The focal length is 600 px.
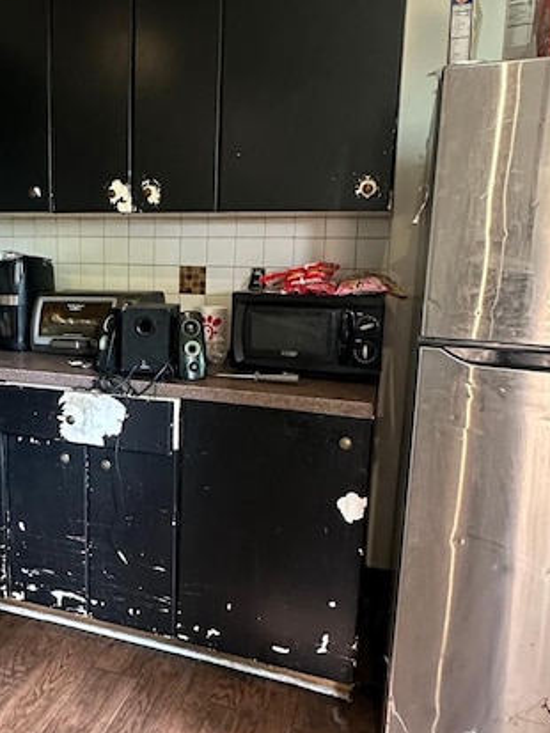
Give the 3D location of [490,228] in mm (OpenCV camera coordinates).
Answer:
(389, -266, 1213)

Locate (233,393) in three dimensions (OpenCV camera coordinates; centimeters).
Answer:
(-13, 7, 164)

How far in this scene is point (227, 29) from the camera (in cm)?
174

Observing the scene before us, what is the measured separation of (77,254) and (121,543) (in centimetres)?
110

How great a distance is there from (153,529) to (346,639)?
24.1 inches

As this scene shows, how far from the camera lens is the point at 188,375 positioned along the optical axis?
171cm

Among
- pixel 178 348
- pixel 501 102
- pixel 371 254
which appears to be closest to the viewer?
pixel 501 102

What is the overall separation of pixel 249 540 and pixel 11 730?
0.79 metres

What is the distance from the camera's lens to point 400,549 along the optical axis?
1.40 metres

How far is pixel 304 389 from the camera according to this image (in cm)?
168

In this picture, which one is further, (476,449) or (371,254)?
(371,254)

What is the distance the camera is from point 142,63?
179 centimetres

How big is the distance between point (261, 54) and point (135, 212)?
599mm

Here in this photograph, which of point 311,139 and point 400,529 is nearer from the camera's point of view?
point 400,529

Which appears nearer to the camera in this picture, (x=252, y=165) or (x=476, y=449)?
(x=476, y=449)

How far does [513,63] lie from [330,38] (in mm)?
725

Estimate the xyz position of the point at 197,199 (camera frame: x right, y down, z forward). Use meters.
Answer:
(-0.26, -0.52, 1.83)

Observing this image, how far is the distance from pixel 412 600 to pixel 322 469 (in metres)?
0.39

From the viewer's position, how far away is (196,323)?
1.73 m

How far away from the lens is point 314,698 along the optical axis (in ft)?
5.85

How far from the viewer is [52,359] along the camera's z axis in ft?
6.20

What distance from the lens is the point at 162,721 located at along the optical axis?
1613 millimetres

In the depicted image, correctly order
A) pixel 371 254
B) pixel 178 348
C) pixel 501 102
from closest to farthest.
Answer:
pixel 501 102
pixel 178 348
pixel 371 254
